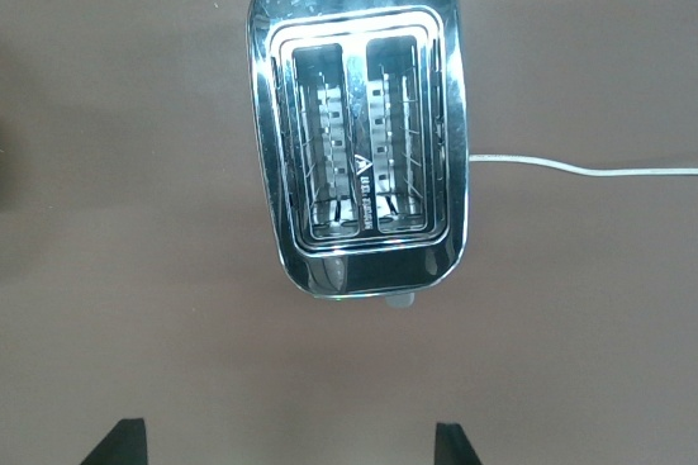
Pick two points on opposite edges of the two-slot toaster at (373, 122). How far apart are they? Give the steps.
Actual span ~ 15.1 cm
Endpoints: (258, 138), (465, 111)
Span in the image = sqrt((465 - 258)**2 + (138 - 111)**2) = 209 px
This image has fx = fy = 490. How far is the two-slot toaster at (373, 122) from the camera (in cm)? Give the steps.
Distance = focal length * actual span / span in the image = 490 * 15.1 / 209 = 35.4 cm
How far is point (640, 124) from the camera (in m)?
0.522
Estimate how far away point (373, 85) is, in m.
0.359
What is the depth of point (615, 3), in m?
0.490
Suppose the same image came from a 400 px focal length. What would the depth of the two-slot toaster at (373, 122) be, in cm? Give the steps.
Distance = focal length * actual span / span in the image = 400 * 15.1 / 209 = 28.9 cm
